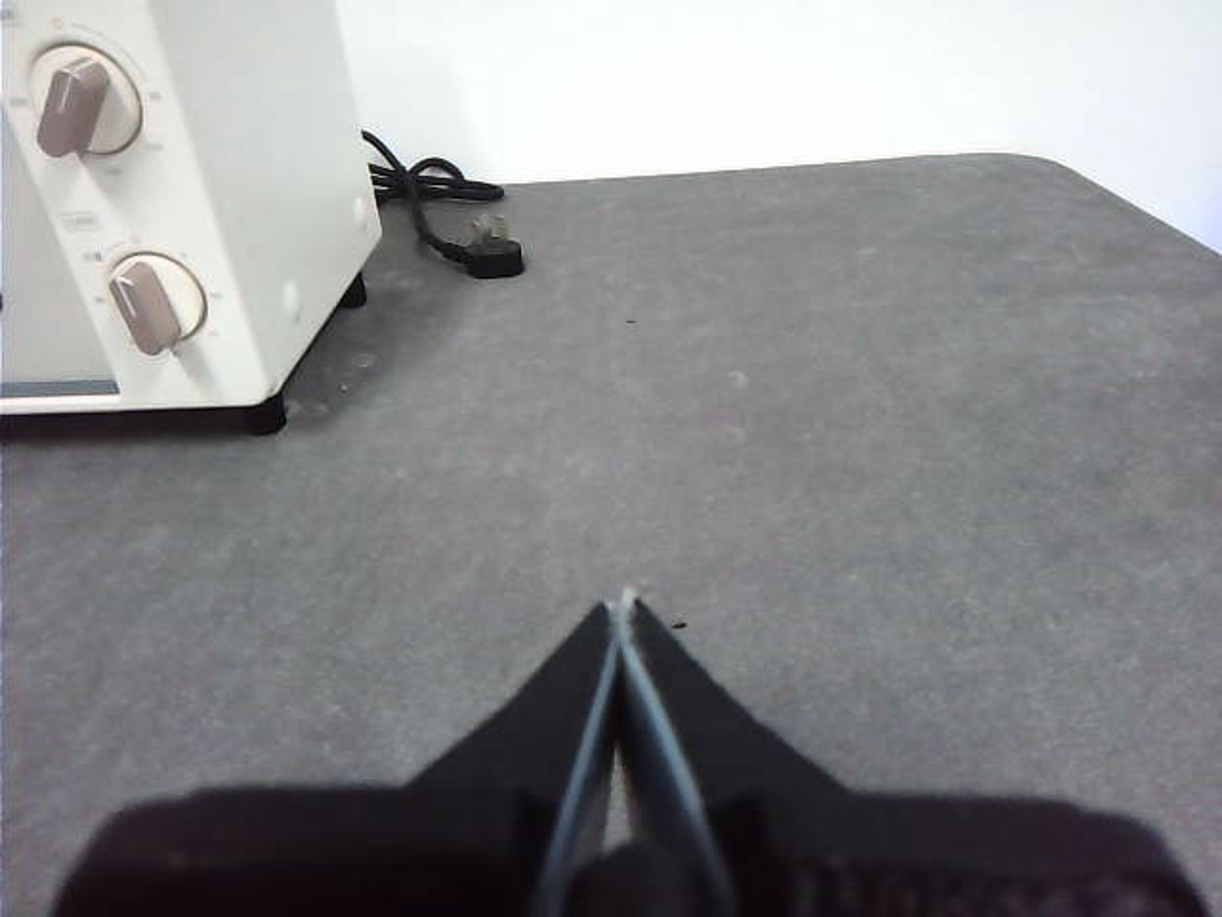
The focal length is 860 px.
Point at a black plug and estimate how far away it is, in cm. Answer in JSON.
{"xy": [489, 256], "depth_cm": 55.4}
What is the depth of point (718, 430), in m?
0.395
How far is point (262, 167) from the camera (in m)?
0.366
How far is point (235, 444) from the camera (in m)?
0.397
